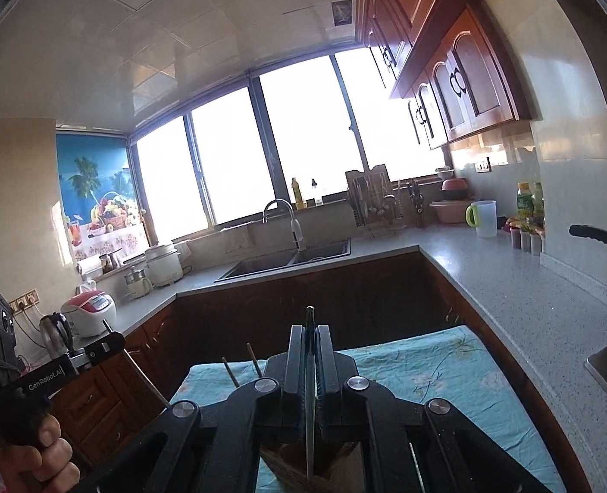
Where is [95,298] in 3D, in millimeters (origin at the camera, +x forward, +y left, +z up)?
(1047, 1086, -250)

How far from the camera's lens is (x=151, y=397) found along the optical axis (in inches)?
41.55

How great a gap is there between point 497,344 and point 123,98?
2481 millimetres

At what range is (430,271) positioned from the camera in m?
1.07

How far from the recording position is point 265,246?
1.91m

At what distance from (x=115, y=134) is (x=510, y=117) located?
283.7cm

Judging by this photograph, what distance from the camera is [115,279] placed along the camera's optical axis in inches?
61.83

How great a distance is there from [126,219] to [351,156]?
77.25 inches

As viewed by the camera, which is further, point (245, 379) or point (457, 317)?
point (457, 317)

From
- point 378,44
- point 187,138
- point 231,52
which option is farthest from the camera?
point 187,138

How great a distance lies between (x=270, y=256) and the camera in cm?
183.3

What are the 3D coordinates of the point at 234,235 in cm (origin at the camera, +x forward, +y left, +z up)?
(194.5, 51.3, 8.5)

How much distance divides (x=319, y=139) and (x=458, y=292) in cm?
154.1

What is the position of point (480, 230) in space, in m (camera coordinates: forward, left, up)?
(1.021, -0.805, 0.087)

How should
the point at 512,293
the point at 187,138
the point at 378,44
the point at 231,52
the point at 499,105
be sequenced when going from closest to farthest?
the point at 512,293
the point at 499,105
the point at 378,44
the point at 231,52
the point at 187,138

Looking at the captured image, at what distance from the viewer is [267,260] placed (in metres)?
1.78

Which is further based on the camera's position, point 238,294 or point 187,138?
point 187,138

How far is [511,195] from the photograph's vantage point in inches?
39.94

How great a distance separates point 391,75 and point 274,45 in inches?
35.03

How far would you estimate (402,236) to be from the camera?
144.0 cm

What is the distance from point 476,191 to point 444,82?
2.648 feet

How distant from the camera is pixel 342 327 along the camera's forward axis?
1367 mm

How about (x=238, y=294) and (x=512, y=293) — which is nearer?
(x=512, y=293)
